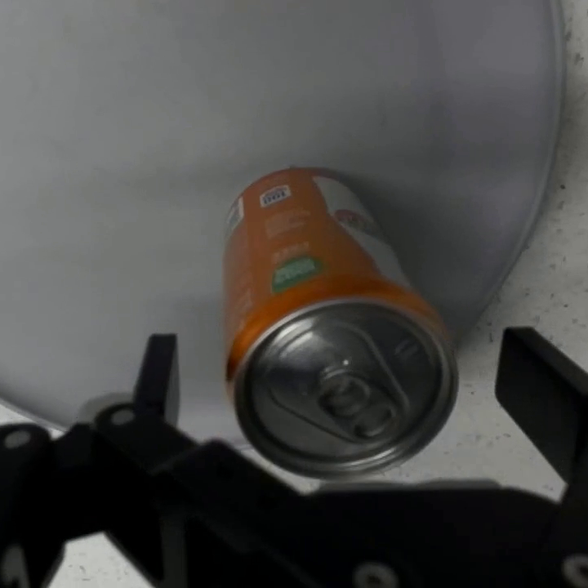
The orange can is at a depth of 5.5 in.
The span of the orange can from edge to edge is 1.8 in.
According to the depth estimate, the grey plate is 8.7 in from the camera.
